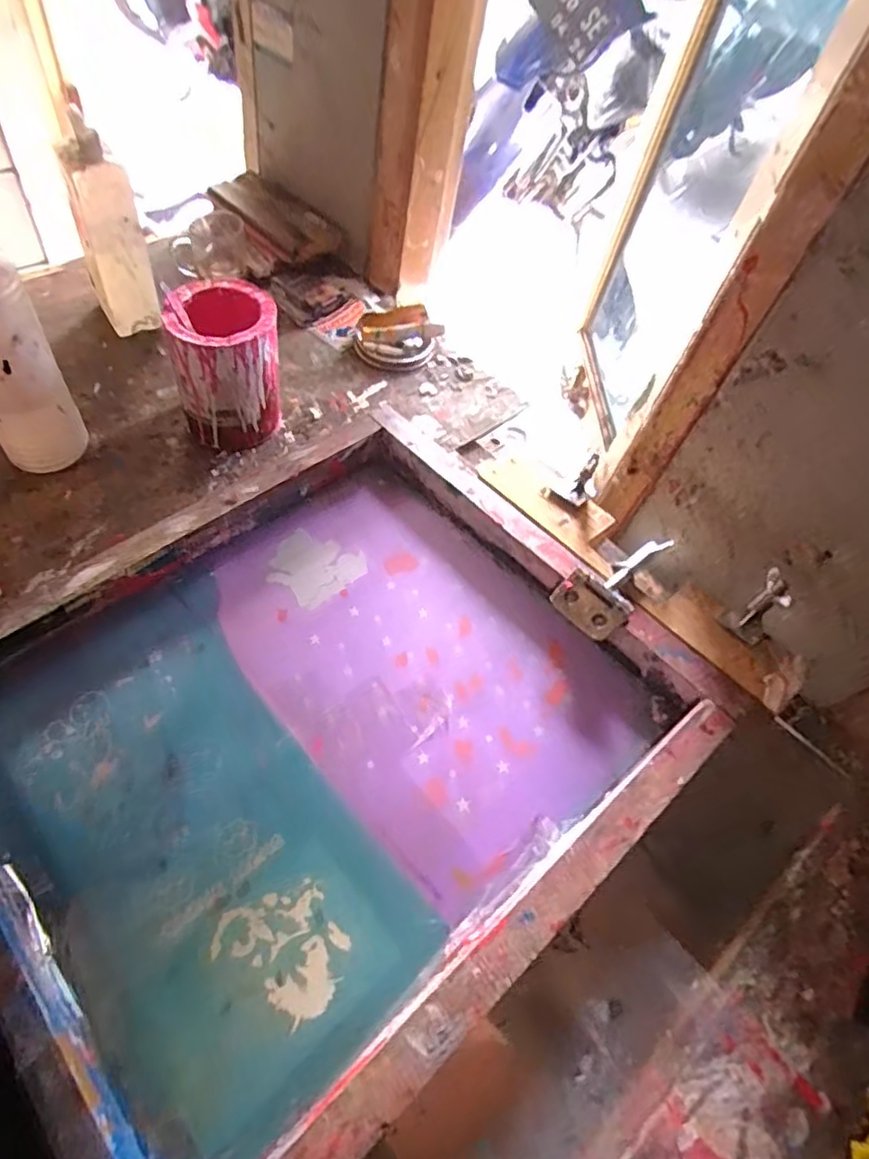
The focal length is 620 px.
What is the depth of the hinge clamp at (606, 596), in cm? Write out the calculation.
Edges: (579, 630), (671, 539)
True span ≈ 11.8 cm
Apparent span = √((671 − 579)² + (630 − 539)²) = 129 px
Depth = focal length × true span ÷ apparent span = 620 × 11.8 ÷ 129 = 56.7 cm
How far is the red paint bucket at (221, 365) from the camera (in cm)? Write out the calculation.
Edges: (221, 279), (221, 451)
True span ≈ 18.7 cm
Apparent span = 451 − 279 = 172 px
Depth = focal length × true span ÷ apparent span = 620 × 18.7 ÷ 172 = 67.4 cm
